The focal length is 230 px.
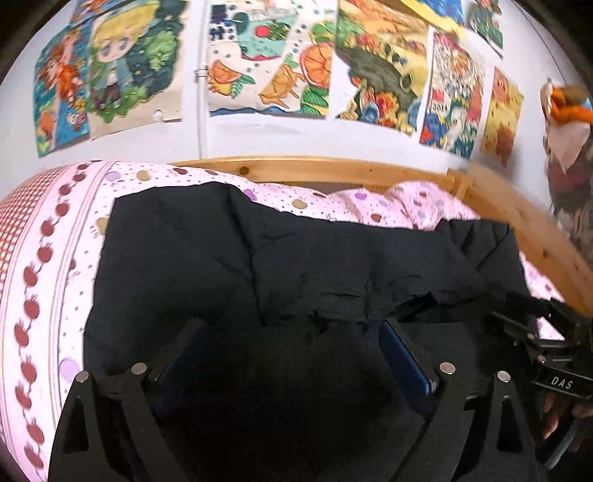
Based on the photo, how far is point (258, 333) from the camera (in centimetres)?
13.6

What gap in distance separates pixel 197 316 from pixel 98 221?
0.145 metres

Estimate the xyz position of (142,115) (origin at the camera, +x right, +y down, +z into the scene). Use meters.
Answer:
(-0.326, -0.310, 0.343)

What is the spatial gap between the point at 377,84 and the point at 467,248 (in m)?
0.421

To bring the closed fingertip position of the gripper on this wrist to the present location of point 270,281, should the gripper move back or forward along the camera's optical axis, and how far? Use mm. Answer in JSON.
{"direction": "forward", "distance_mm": 37}

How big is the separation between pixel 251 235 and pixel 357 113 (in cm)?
44.3

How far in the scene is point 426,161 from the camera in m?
0.543

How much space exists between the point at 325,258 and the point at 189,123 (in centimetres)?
43.7

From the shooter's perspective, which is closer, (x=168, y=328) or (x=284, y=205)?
(x=168, y=328)

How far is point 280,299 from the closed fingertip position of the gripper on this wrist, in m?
0.027

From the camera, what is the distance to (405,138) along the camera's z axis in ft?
1.618

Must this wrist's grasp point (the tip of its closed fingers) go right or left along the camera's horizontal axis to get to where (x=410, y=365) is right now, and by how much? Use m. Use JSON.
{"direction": "right", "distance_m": 0.047}

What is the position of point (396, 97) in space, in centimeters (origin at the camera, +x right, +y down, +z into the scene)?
(25.5, -39.4, 41.6)

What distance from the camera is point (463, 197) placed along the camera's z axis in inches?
21.03

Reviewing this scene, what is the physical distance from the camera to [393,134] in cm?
48.5

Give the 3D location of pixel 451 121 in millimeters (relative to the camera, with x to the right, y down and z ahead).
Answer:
(464, -401, 459)

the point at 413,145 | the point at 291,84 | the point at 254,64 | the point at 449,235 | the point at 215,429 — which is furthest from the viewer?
the point at 413,145

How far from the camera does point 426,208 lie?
1.170ft

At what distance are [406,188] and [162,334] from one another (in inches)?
17.88

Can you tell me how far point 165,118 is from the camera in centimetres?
36.7

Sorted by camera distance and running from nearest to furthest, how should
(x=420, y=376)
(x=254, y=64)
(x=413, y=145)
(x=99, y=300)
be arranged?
(x=420, y=376), (x=99, y=300), (x=254, y=64), (x=413, y=145)

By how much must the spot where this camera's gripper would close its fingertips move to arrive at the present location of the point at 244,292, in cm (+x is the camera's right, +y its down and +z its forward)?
(-3.5, -1.0, 3.2)

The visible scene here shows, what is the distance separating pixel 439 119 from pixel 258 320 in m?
0.686

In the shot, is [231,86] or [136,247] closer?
[136,247]

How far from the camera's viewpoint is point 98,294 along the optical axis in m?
0.110

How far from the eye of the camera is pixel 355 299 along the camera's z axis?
0.500 feet
